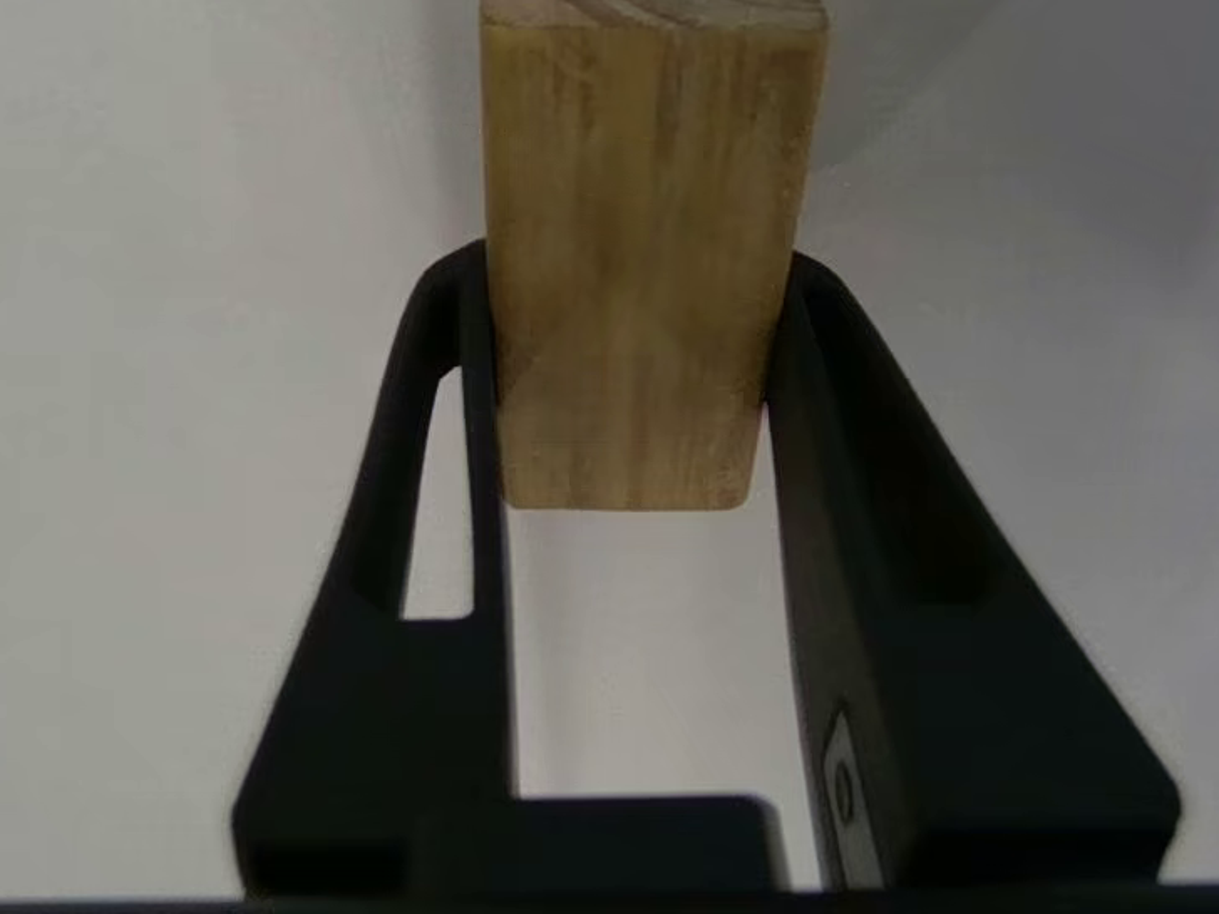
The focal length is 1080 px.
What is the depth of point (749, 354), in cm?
10.6
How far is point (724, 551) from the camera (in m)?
0.17
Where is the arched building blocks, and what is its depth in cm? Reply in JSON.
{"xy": [652, 196], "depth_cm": 9.4}
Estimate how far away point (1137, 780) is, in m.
0.06
